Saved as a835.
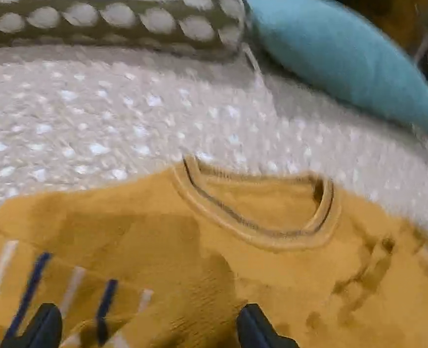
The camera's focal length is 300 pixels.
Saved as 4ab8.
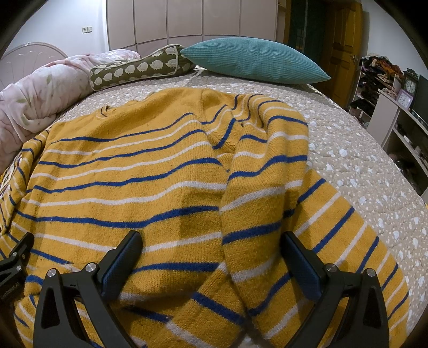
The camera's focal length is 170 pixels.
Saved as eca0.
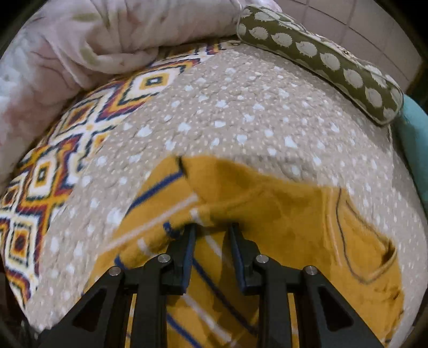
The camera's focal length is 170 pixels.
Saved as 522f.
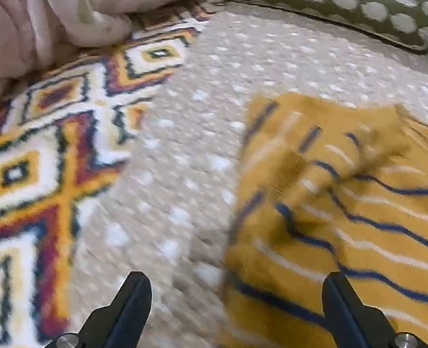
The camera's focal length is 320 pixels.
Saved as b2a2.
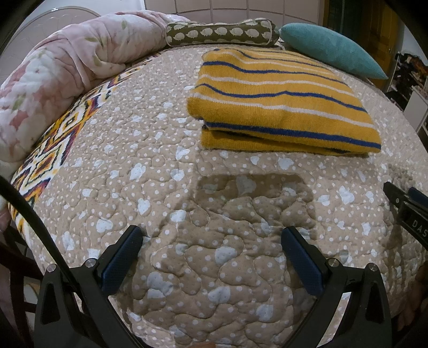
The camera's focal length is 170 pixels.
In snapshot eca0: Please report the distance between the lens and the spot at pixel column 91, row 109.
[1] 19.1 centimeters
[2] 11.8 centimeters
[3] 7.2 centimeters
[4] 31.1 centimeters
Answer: [1] 19.1 centimeters
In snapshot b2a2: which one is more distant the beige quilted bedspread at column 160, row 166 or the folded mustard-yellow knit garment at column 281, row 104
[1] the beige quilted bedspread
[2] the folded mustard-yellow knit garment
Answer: [1] the beige quilted bedspread
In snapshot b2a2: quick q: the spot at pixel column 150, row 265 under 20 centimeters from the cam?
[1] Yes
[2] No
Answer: [1] Yes
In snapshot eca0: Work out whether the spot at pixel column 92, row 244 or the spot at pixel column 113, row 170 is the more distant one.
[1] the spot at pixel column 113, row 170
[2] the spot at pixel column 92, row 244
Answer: [1] the spot at pixel column 113, row 170
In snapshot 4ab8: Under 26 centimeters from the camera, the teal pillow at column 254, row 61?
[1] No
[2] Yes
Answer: [1] No
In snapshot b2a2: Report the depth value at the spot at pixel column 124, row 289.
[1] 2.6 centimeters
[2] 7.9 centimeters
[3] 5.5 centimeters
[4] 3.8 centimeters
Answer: [2] 7.9 centimeters
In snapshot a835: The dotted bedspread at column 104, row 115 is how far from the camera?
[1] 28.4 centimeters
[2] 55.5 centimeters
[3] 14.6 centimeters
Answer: [1] 28.4 centimeters
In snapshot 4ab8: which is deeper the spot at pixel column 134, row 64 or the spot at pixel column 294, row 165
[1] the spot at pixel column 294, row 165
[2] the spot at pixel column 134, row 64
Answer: [2] the spot at pixel column 134, row 64
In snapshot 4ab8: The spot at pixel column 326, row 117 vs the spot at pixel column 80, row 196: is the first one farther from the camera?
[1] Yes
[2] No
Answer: [1] Yes
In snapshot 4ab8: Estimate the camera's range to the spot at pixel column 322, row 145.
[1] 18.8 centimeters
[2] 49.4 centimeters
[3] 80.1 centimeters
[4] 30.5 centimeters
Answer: [1] 18.8 centimeters
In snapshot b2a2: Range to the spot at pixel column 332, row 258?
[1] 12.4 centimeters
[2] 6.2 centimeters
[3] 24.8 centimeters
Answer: [2] 6.2 centimeters
